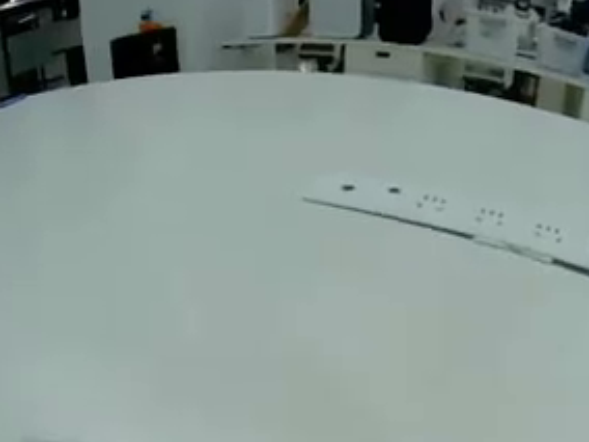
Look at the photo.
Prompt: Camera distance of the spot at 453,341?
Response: About 7.6 inches from the camera.

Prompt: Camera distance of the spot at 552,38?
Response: About 69.9 inches from the camera.

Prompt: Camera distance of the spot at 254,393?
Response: About 6.7 inches from the camera.

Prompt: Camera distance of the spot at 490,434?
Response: About 5.7 inches from the camera.

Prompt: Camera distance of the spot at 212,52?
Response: About 93.8 inches from the camera.

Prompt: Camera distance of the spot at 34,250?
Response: About 11.7 inches from the camera.

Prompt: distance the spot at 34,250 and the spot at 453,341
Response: Straight line: 11.8 inches.

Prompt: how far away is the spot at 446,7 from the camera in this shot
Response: That's 188.6 inches.

